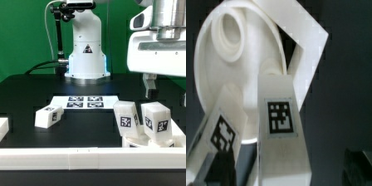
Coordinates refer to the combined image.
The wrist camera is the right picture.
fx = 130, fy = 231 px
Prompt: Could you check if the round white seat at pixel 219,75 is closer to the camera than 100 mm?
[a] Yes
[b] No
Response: [b] No

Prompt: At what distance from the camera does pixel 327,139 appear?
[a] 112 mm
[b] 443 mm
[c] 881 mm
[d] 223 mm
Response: [d] 223 mm

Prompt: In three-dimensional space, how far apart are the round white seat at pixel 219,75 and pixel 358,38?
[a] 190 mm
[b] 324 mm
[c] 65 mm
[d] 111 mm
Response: [a] 190 mm

